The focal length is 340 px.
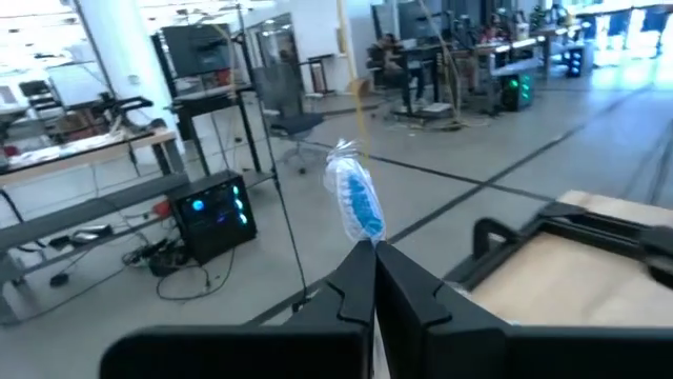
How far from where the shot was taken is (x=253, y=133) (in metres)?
3.364

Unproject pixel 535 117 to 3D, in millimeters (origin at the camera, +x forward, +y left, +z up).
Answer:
(3993, -2320, 888)

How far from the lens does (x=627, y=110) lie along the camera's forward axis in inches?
144.94

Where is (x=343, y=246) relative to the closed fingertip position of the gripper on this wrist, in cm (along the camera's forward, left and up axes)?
(202.1, -1.6, -31.8)

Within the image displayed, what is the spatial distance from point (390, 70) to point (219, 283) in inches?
146.22

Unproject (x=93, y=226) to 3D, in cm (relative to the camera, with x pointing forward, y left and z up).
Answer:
(232.4, 169.6, -23.5)

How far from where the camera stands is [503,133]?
143.12 inches

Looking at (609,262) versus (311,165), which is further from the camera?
(311,165)

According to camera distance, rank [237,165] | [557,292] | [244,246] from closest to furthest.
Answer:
[557,292], [244,246], [237,165]

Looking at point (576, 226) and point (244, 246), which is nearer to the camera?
point (576, 226)

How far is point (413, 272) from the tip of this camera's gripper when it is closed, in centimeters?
2.9

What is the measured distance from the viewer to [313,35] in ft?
17.228

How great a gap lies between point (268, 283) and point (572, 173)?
7.740 feet

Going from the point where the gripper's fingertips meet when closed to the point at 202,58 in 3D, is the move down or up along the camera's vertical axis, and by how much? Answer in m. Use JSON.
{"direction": "up", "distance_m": 1.040}

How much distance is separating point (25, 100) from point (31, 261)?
2776mm

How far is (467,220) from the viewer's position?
2.199 meters

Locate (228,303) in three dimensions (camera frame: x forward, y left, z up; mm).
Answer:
(1815, 591, -593)

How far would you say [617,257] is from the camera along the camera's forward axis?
0.477 m

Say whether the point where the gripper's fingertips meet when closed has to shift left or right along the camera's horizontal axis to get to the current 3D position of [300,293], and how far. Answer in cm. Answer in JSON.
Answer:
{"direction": "left", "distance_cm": 21.5}

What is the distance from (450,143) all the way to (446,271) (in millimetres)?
2148

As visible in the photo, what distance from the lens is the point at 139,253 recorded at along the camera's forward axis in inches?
93.88

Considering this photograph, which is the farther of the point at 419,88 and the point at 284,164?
the point at 419,88

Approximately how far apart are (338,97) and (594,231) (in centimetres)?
533.7

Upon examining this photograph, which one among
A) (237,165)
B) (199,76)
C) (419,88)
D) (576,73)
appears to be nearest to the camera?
(199,76)

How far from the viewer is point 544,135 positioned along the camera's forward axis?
133.72 inches

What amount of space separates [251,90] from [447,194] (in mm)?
1780

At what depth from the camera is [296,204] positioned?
2.824 meters
